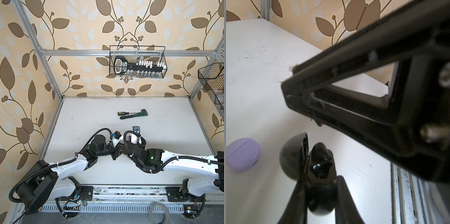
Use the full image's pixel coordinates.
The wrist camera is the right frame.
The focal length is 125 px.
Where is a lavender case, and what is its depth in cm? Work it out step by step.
Position in the image: (242, 155)
Endpoints: (233, 142), (251, 167)
Span in the image = sqrt((251 - 233)^2 + (167 - 142)^2) = 31 px
Real span: about 4.8 cm
Depth = focal length * real span / span in the image = 125 * 4.8 / 31 = 19.4 cm
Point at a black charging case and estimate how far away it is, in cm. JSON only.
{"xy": [321, 201], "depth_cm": 7.2}
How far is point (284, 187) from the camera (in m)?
0.203
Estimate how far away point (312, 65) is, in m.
0.056
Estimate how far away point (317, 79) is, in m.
0.057
